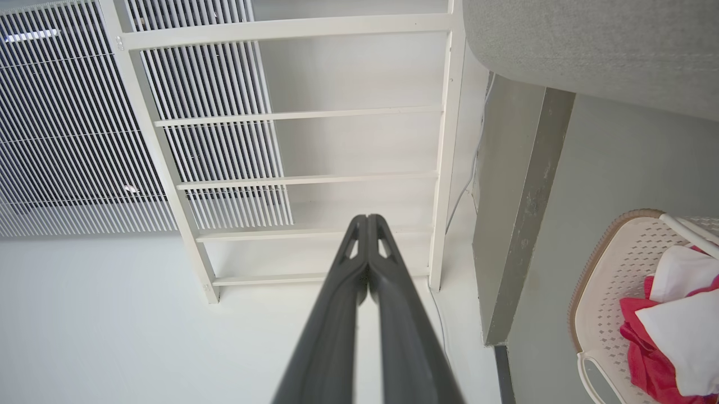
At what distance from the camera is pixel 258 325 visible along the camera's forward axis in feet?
3.341

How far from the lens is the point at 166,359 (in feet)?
3.200

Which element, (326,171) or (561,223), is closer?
(561,223)

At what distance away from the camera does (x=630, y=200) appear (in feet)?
1.585

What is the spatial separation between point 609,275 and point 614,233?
8.7cm

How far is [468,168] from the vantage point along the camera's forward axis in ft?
3.463

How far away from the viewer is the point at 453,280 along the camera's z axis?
40.98 inches

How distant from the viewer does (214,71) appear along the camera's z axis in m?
0.742

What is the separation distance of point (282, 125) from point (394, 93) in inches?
16.52

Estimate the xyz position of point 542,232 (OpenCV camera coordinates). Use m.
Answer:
(0.490, 0.096, 0.745)

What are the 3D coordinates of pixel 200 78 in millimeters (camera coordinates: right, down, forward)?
(-452, -329, 743)

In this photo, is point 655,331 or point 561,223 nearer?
point 655,331

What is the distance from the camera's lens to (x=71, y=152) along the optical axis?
0.952m

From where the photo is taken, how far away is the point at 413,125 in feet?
3.329

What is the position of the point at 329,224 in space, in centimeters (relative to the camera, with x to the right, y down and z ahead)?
(-13.6, 10.9, 111.1)

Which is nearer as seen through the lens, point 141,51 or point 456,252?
point 141,51

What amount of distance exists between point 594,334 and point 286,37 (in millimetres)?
899

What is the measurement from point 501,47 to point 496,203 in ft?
2.067

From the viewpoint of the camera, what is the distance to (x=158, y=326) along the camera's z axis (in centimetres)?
102.0

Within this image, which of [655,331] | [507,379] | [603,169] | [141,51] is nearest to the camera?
[655,331]

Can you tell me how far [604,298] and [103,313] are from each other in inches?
62.86

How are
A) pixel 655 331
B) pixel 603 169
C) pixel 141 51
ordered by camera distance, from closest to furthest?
pixel 655 331 < pixel 603 169 < pixel 141 51

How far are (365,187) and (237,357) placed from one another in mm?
792
